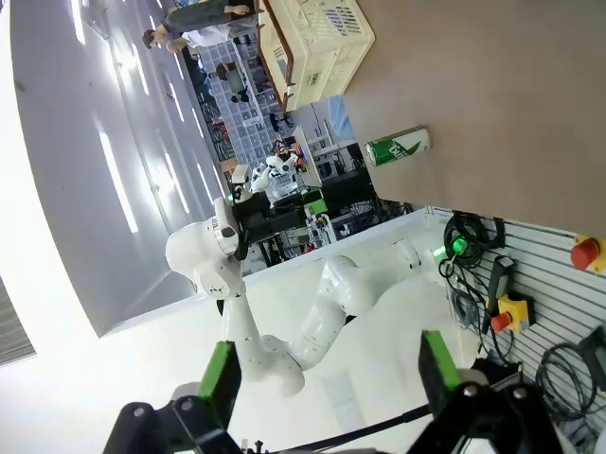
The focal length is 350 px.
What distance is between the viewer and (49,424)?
145.9 centimetres

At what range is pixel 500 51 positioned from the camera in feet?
1.121

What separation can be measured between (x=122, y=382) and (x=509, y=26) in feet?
5.787

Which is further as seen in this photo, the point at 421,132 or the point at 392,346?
the point at 392,346

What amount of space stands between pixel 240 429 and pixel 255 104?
4.581 m

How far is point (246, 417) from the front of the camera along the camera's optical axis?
50.12 inches

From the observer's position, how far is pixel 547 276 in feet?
1.839

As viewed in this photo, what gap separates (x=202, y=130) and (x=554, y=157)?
5.119 meters

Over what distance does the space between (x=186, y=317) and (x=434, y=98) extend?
116.3 centimetres

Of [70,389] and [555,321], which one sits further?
[70,389]

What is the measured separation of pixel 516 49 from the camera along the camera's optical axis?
313 mm

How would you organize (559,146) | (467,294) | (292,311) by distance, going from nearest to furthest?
1. (559,146)
2. (467,294)
3. (292,311)

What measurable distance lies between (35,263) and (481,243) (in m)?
2.220

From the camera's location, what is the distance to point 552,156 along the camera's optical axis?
1.115ft

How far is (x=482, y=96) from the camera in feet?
1.404

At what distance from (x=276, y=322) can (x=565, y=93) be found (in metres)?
1.143

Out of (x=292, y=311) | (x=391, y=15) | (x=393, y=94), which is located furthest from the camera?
(x=292, y=311)

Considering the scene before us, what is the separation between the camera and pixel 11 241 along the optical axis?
1.634 meters

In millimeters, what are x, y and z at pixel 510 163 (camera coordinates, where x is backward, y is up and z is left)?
(-431, 110, -323)

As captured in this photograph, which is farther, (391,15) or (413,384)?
(413,384)

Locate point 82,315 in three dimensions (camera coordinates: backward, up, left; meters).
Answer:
(-1.700, -0.453, 1.215)

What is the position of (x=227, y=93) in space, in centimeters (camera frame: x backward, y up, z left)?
(-487.2, 219.7, 99.4)

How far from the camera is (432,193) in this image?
748mm
